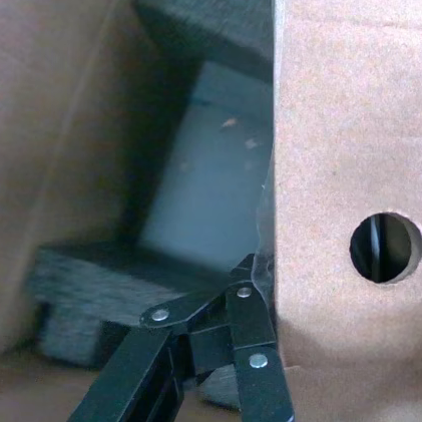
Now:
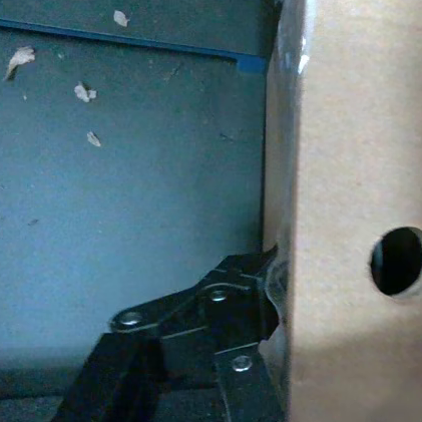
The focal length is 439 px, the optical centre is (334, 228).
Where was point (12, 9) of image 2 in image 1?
[248, 96]
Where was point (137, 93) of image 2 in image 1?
hidden
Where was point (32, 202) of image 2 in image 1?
[226, 178]
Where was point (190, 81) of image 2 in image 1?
hidden
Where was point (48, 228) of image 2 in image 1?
[229, 191]
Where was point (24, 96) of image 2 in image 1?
[239, 132]
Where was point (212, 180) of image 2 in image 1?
hidden
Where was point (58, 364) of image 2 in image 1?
[212, 254]
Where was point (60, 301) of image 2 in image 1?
[223, 225]
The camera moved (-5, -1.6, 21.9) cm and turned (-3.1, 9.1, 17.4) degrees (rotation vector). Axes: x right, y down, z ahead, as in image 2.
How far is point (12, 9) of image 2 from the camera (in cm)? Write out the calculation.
In image 1: (248, 96)
Lens distortion: too large to triangulate
Depth ≈ 18.9 cm
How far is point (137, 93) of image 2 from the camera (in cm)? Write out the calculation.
In image 1: hidden, so can't triangulate
Depth ≈ 21.4 cm
